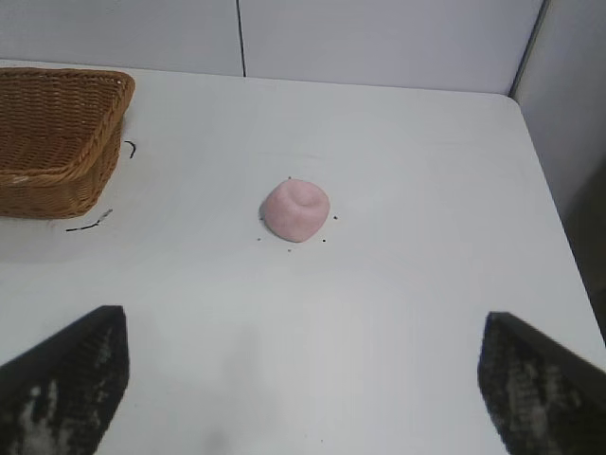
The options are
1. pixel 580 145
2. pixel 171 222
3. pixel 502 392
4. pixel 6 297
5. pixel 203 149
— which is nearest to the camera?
pixel 502 392

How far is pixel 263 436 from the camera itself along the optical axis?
34.1cm

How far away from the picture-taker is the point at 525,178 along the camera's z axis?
0.56 metres

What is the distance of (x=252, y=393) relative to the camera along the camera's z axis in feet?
1.19

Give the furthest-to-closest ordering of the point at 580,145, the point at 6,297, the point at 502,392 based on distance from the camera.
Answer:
the point at 580,145
the point at 6,297
the point at 502,392

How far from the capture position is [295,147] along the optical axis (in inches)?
23.08

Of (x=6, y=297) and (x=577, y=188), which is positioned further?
(x=577, y=188)

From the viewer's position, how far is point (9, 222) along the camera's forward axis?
0.48 meters

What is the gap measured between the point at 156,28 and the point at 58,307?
0.42 m

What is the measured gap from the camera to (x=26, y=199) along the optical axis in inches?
17.95

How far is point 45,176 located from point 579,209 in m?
0.72

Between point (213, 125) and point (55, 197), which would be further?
point (213, 125)

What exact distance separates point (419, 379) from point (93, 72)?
1.534 feet

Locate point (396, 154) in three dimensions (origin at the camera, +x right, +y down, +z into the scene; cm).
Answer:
(10.8, -7.4, 58.1)

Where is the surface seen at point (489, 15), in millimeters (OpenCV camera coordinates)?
(229, -252, 614)

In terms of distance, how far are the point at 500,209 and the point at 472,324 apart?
15.9 centimetres

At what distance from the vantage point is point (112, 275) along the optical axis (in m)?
0.44

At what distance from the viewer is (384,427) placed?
13.73 inches

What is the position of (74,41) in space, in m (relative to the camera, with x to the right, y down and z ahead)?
(-0.326, -0.247, 0.689)

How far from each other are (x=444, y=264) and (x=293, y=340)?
0.539 feet

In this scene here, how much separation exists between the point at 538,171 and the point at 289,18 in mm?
364

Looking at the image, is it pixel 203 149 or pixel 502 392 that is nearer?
pixel 502 392

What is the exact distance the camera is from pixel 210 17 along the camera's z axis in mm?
645
